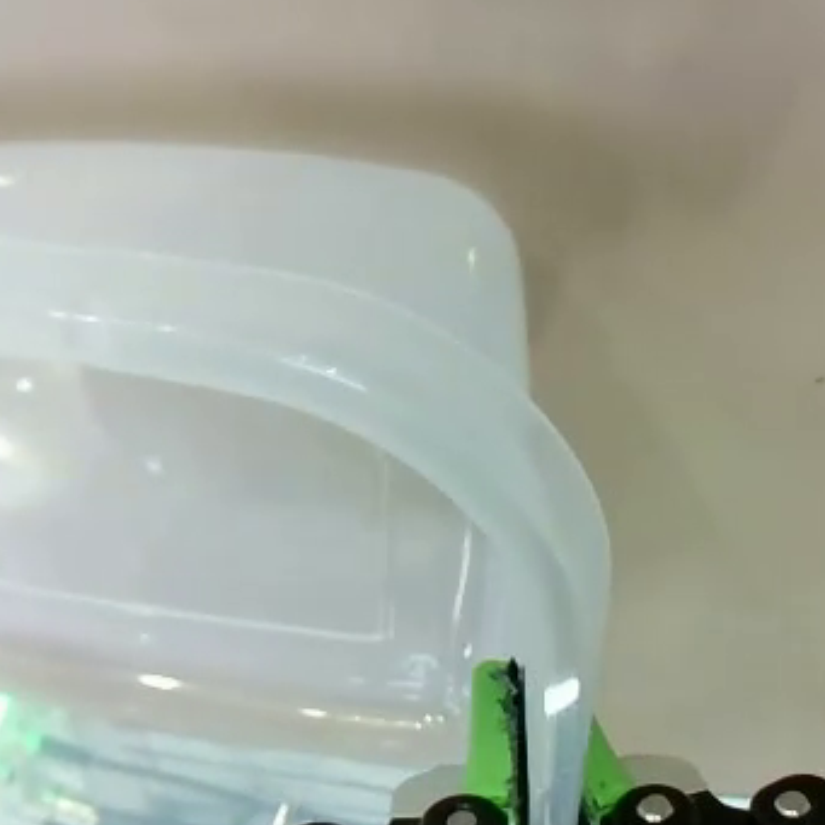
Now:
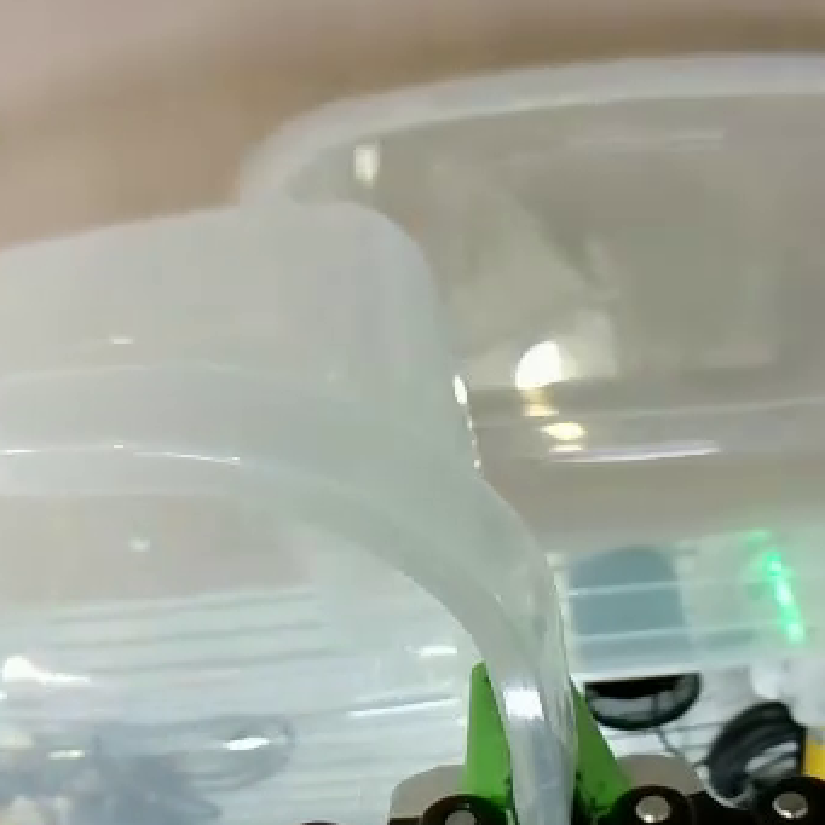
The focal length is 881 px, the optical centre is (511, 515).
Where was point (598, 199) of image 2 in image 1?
out of view
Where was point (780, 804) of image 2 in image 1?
on the gripper
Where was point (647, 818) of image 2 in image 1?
on the gripper
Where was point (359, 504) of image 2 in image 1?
moved
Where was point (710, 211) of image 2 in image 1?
out of view
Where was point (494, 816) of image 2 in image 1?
on the gripper
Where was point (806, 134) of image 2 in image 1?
out of view
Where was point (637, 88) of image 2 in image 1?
out of view
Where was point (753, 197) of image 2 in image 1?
out of view
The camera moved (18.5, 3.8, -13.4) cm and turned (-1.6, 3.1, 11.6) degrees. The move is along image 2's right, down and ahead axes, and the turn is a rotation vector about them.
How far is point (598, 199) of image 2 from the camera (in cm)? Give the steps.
In image 1: out of view, so can't triangulate
Depth by eye ≈ 30.1 cm
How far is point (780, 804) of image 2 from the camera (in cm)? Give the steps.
In image 1: it moves with the camera, so can't triangulate
Depth by eye ≈ 11.1 cm
